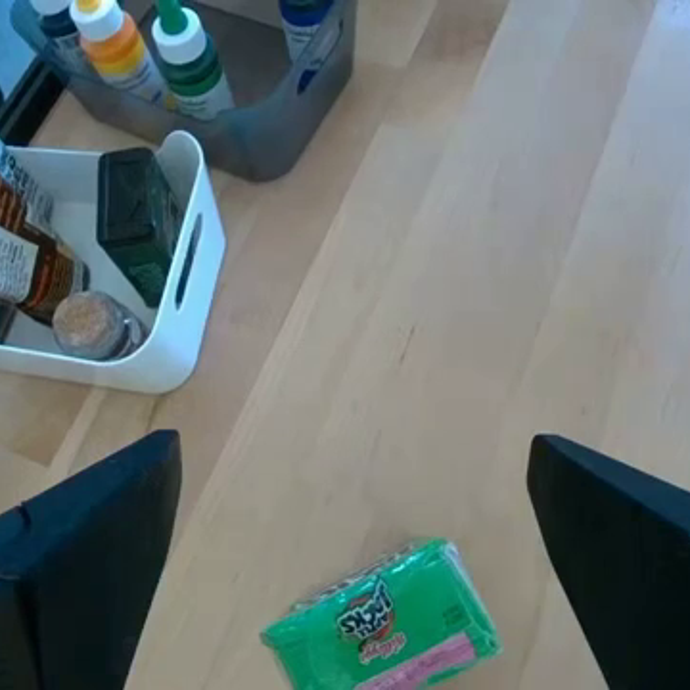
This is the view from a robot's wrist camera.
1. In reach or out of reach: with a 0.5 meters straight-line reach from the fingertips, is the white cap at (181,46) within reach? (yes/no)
yes
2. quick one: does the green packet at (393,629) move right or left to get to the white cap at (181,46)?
left
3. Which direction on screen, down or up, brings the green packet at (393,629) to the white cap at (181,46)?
up
